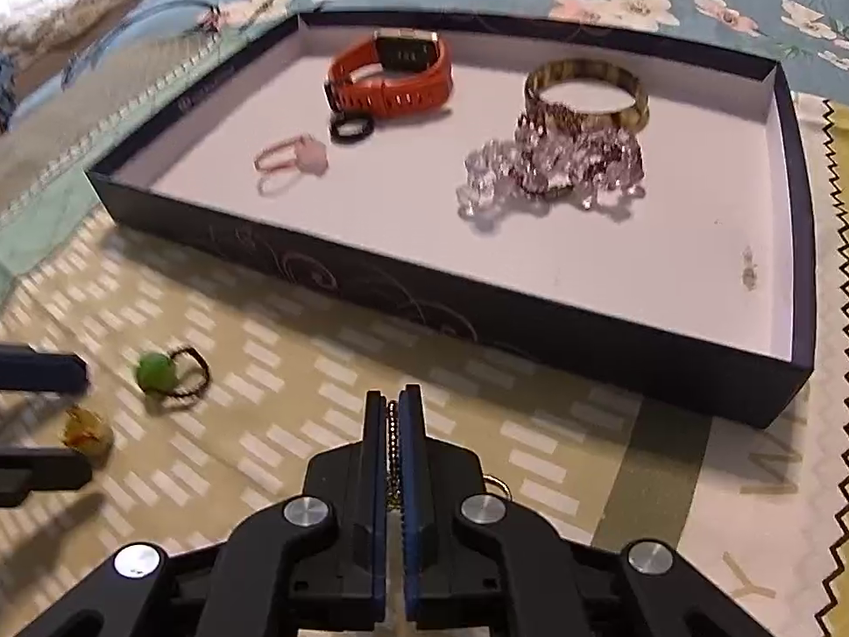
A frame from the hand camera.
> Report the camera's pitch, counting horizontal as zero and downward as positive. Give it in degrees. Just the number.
52
